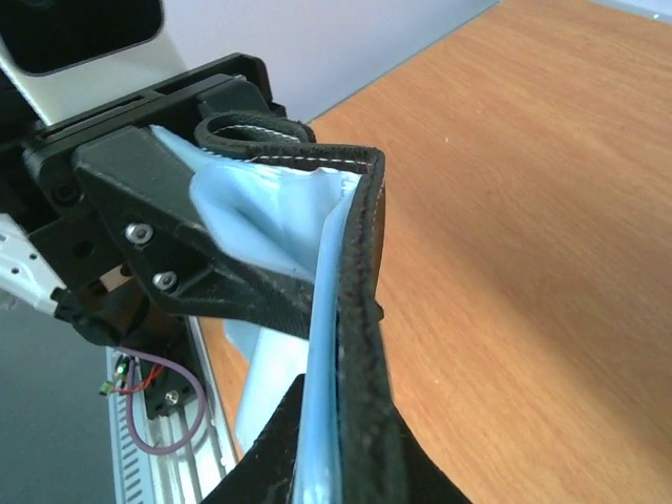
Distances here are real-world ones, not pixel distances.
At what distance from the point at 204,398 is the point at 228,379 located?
31 millimetres

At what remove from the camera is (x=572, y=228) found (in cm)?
40.8

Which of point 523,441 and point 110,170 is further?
point 523,441

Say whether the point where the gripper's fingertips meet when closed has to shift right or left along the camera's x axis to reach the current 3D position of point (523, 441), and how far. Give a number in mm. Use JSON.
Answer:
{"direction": "right", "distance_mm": 149}

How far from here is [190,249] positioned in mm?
135

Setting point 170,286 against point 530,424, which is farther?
point 530,424

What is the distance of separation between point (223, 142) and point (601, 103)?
52.3cm

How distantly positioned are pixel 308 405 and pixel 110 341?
1.366 ft

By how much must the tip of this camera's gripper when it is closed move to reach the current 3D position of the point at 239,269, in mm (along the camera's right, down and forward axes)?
(-25, -29, 11)

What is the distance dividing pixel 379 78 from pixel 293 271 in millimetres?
654

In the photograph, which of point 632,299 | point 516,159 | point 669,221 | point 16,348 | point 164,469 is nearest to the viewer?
point 632,299

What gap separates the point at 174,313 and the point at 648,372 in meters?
0.357

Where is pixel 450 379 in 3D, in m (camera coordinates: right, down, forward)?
(0.105, 0.117, 0.368)

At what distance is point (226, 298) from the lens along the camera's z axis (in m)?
0.126

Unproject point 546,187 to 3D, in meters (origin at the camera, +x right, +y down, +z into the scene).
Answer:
(0.231, -0.067, 0.445)

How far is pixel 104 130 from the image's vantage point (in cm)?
12.1

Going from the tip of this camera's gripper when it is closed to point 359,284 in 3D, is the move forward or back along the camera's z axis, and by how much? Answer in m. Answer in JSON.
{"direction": "back", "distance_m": 0.020}

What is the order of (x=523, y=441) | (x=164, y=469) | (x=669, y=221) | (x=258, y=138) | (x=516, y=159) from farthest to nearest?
1. (x=516, y=159)
2. (x=164, y=469)
3. (x=669, y=221)
4. (x=523, y=441)
5. (x=258, y=138)

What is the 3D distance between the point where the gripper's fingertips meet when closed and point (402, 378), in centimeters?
30.8

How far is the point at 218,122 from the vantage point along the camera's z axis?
130 millimetres

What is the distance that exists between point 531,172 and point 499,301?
0.546 ft

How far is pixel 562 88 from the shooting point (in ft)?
1.700

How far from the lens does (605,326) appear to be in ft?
1.142

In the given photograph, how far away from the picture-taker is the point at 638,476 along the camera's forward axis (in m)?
0.287

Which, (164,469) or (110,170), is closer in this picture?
(110,170)

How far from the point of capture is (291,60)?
669mm

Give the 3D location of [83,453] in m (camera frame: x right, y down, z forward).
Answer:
(-0.281, 0.230, 0.460)
